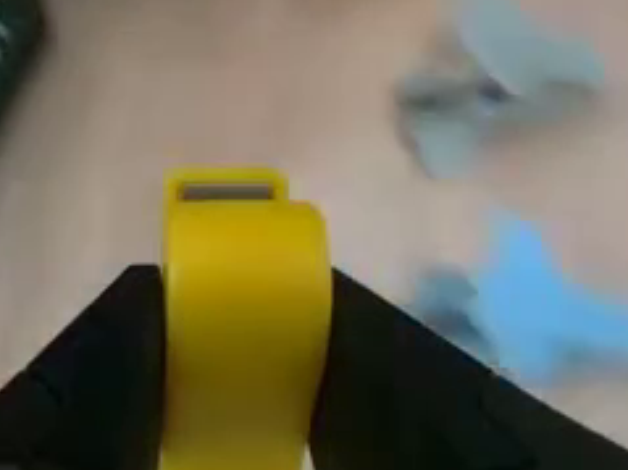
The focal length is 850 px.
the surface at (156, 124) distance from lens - 27.8cm
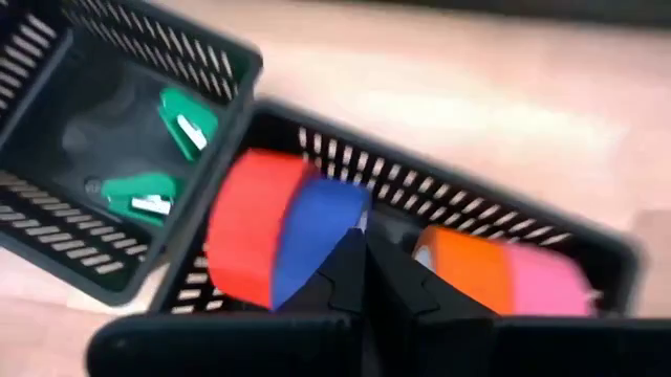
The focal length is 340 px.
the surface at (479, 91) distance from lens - 18.5cm
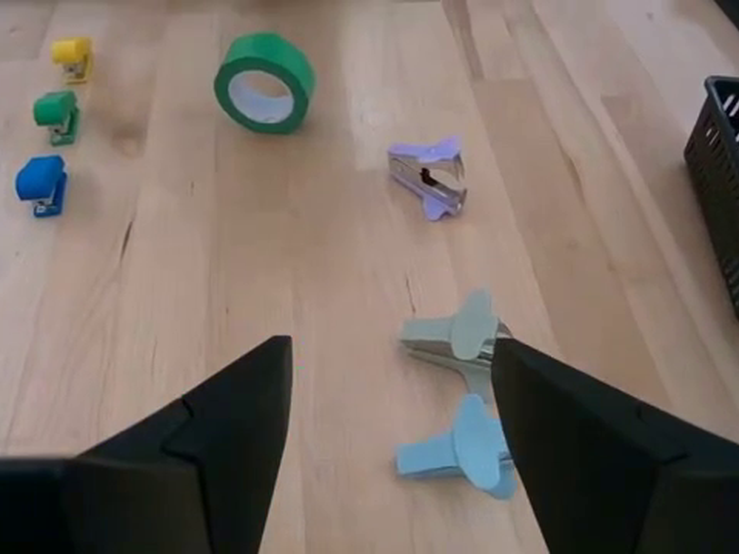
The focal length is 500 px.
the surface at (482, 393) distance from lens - 25.5cm
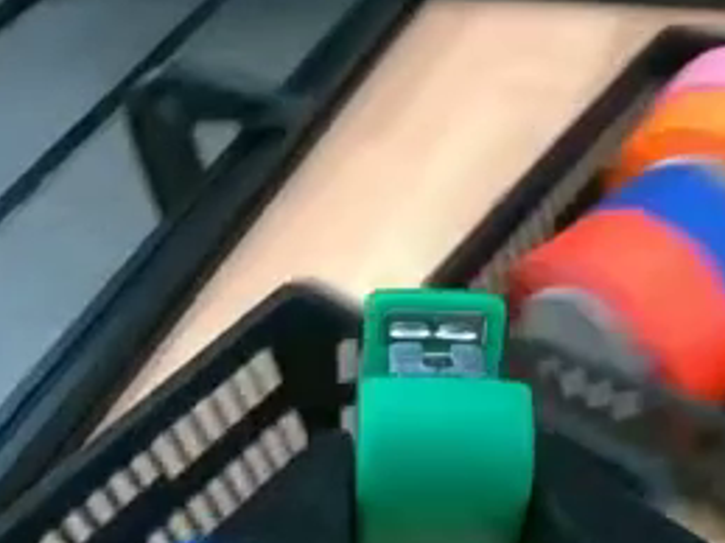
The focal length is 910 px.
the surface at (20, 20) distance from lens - 260.4cm
